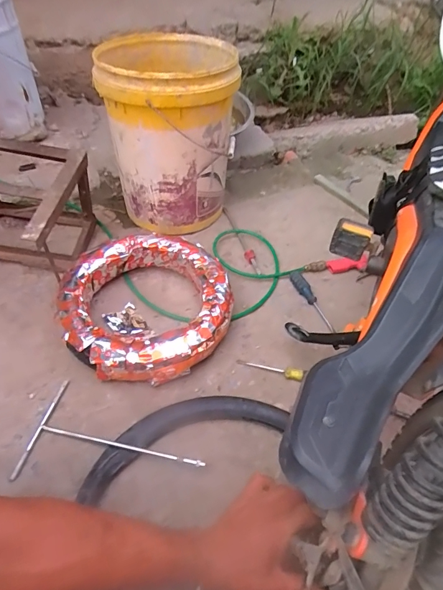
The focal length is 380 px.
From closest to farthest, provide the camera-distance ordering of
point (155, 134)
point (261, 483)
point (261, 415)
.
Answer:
point (261, 483) → point (261, 415) → point (155, 134)

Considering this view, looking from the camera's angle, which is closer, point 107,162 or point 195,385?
point 195,385

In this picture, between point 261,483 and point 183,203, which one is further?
point 183,203

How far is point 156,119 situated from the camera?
2.601 ft

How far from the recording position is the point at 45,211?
725 mm

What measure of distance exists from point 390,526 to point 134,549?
0.804 feet

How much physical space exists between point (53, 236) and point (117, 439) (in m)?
0.606

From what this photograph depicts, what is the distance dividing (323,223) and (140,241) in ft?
1.701

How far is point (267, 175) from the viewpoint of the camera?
4.152 ft

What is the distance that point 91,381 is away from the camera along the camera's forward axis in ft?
2.343

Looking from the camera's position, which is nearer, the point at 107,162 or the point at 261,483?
the point at 261,483

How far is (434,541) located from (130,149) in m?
0.886

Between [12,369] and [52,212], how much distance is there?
12.25 inches

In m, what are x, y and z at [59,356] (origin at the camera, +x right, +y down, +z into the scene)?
(-0.327, 0.126, 0.756)

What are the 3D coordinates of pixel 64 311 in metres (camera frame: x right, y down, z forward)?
(-0.307, 0.033, 0.737)

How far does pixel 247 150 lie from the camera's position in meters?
1.345

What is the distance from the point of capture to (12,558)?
30.8 centimetres

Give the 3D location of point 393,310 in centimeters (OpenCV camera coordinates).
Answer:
(20.3, 2.0, 45.9)

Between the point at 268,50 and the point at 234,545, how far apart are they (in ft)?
6.073

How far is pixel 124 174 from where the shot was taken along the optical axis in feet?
3.200

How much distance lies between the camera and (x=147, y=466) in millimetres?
615

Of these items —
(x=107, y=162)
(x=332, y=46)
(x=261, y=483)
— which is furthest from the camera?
(x=332, y=46)

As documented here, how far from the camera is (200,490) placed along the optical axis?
0.615 metres
